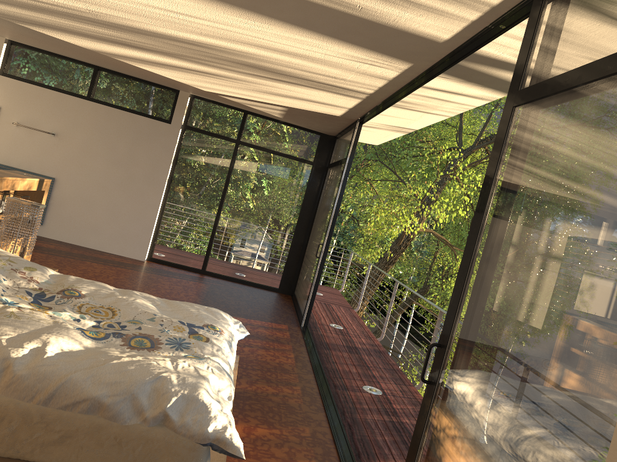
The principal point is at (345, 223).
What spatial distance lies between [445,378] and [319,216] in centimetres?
532

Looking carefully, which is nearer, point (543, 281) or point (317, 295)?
point (543, 281)

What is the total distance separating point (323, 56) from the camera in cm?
353

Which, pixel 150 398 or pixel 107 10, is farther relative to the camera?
pixel 107 10

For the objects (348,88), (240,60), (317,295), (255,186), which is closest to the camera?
(240,60)

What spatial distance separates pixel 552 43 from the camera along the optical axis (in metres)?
1.92

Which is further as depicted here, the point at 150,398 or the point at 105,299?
the point at 105,299

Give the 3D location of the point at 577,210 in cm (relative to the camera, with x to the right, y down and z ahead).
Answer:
(65, -4, 150)

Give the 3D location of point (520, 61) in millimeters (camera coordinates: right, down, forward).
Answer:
(700, -648, 2126)

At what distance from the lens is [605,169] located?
4.66 feet

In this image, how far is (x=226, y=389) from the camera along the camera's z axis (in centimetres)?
235

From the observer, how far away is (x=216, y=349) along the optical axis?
2.66 meters

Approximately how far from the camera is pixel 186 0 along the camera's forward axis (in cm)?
275

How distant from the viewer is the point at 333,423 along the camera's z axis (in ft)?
11.8

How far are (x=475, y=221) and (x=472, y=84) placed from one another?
2041 mm

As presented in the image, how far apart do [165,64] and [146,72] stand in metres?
0.97

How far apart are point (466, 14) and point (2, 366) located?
2405mm

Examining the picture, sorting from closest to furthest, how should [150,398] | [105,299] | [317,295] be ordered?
1. [150,398]
2. [105,299]
3. [317,295]

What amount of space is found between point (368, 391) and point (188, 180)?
14.9ft

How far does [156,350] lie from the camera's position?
7.91 feet

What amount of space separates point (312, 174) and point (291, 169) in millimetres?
315

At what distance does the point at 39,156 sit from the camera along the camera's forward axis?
727 centimetres

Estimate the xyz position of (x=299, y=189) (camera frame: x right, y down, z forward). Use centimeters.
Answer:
(-69, -50, 796)
